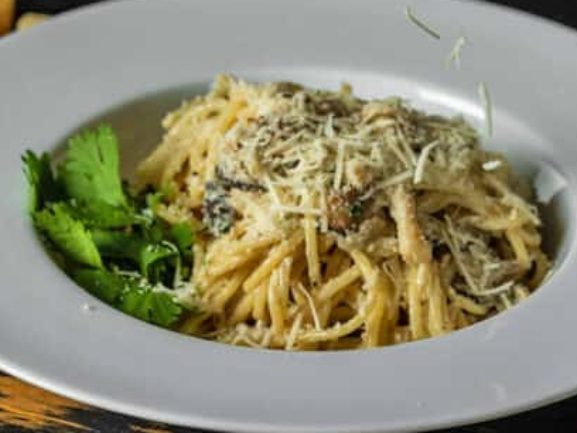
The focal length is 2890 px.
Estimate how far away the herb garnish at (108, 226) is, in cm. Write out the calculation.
Edge pixels: (43, 153), (177, 330)
True size ~ 6.9 cm
Size in the image = sqrt((177 - 43)**2 + (330 - 153)**2) = 222 px
Depth = focal length * true size / size in the image = 2890 * 6.9 / 222 = 89.8 cm
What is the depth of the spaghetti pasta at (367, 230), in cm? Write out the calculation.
Edge pixels: (157, 204), (536, 204)
True size ~ 11.8 cm
Size in the image = 536 - 157 = 379 px
Depth = focal length * true size / size in the image = 2890 * 11.8 / 379 = 90.0 cm
